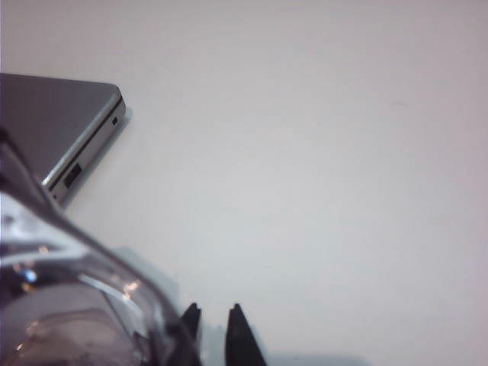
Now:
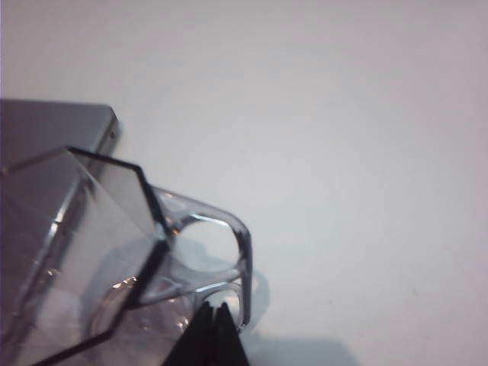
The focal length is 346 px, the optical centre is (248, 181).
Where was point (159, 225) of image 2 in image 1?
moved
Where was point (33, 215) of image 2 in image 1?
out of view
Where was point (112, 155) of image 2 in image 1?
[112, 143]
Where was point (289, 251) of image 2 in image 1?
[344, 296]
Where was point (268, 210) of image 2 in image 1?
[312, 233]
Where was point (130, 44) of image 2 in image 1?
[153, 27]
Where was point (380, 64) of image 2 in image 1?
[462, 60]
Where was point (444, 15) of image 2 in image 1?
out of view
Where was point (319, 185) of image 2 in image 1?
[387, 203]
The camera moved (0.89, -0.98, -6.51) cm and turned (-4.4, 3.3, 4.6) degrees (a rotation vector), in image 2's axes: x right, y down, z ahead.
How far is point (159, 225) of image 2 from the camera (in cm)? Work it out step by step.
Same point in image 1: it moved, so can't triangulate
Depth by eye ≈ 11.4 cm
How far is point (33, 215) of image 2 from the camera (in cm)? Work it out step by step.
Same point in image 1: out of view, so can't triangulate
Depth by eye ≈ 21.5 cm
